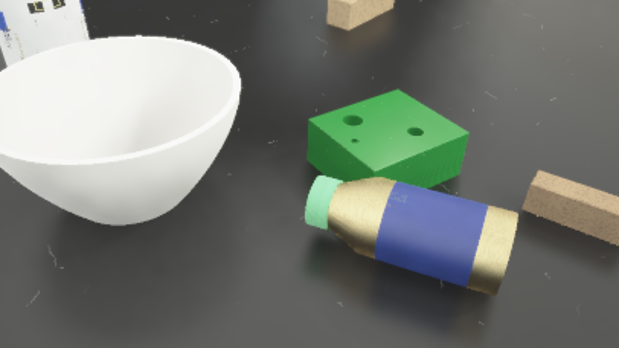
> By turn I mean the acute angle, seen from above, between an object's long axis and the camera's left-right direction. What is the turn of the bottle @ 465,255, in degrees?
22
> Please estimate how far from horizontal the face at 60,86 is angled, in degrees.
68
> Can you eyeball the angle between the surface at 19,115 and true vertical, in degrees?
24
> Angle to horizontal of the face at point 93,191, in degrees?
68
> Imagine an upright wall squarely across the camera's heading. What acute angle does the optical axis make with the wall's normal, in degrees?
37
